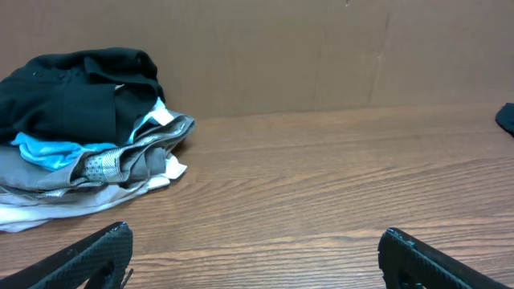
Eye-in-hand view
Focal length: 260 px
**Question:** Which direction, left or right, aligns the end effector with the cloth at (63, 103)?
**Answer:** Left

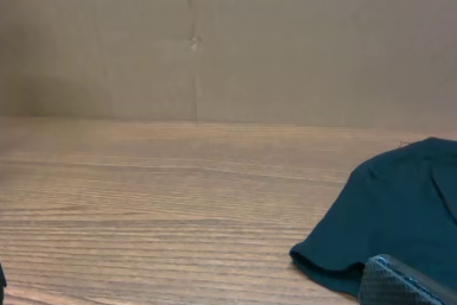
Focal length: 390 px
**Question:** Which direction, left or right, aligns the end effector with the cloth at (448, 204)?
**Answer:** Right

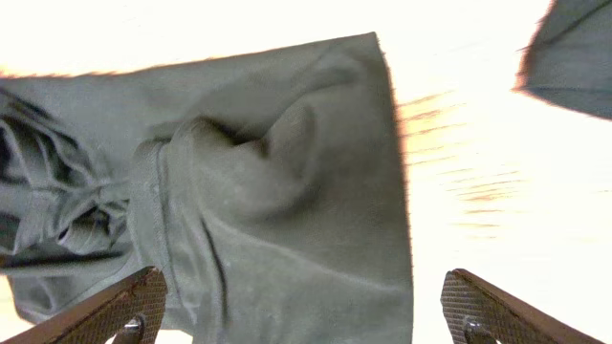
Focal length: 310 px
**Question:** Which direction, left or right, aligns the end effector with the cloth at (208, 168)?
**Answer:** Left

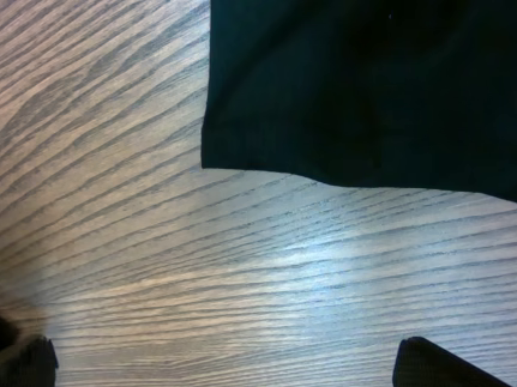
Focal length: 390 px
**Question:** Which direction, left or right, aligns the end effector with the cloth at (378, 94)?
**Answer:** Right

